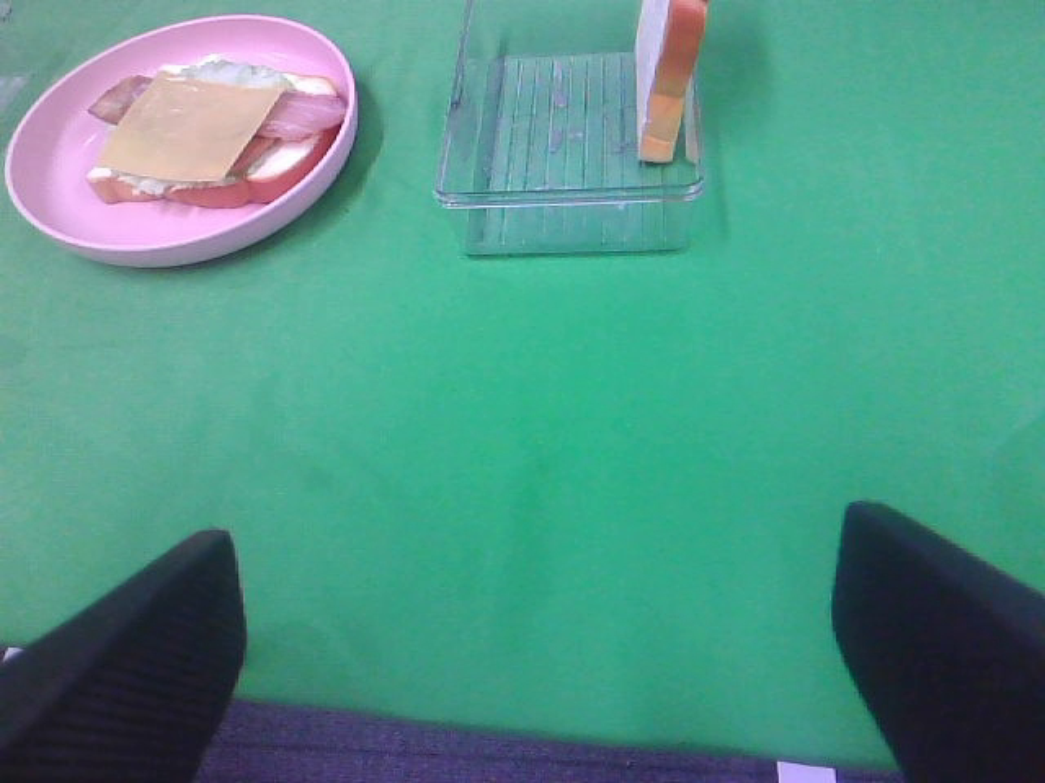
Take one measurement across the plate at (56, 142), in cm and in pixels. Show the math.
Real size ≈ 19.9 cm
Edges: (13, 200), (354, 87)
Apparent size = sqrt((354 - 13)^2 + (200 - 87)^2) = 359 px
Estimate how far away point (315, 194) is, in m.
0.455
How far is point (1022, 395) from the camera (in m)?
0.354
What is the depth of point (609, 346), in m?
0.391
